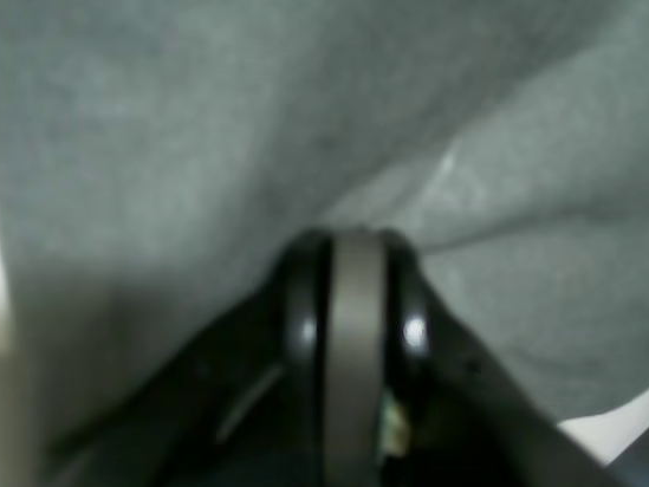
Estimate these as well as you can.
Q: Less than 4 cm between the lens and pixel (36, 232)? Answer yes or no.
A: No
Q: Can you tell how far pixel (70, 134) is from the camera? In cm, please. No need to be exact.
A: Approx. 9 cm
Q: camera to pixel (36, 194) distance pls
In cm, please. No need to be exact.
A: Approx. 9 cm
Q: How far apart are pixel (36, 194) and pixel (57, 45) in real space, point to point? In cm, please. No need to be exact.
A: Approx. 2 cm
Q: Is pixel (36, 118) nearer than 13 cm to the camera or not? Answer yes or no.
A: Yes
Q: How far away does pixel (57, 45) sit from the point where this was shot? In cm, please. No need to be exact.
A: Approx. 8 cm
